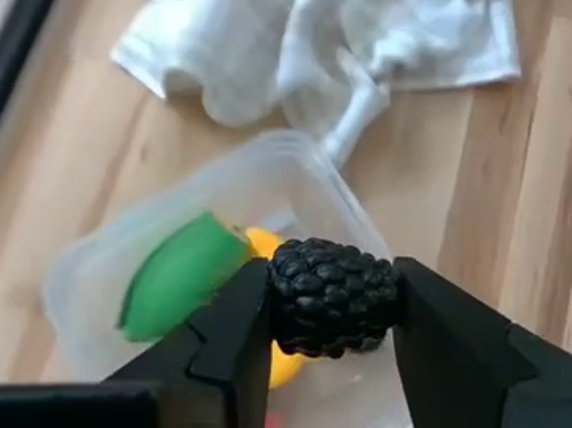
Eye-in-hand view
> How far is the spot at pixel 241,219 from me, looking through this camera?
34.8 cm
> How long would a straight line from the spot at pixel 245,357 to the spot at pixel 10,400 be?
3.5 cm
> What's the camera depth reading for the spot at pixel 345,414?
32.2 cm
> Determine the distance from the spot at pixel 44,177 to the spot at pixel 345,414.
25.9 cm
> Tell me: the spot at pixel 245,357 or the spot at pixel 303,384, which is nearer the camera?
the spot at pixel 245,357
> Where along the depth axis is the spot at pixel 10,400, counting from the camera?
3.5 cm
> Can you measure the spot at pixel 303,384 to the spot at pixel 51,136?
24.6 cm
